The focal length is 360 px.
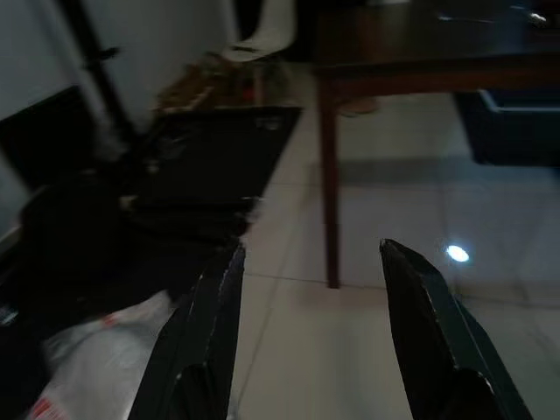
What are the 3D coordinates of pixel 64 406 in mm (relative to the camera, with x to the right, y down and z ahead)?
(-451, 403, 733)

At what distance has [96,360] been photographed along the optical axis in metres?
0.741

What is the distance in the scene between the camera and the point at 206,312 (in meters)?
0.077

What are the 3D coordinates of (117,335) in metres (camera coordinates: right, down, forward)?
(-0.361, 0.273, 0.773)

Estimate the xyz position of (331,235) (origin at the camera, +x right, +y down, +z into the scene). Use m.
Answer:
(0.126, 0.075, 0.998)

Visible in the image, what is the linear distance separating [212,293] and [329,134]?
32.21 inches

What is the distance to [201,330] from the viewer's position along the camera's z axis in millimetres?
73

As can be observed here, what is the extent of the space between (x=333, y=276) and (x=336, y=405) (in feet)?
1.185

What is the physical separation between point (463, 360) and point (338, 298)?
1076 mm

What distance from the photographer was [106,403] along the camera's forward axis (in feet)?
2.292

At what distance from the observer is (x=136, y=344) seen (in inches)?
29.99

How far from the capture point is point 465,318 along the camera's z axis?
0.247 feet

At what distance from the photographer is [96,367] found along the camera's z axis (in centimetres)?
73.5

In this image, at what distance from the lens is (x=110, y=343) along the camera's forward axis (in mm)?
759

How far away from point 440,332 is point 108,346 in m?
0.835

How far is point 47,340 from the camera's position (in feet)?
3.385
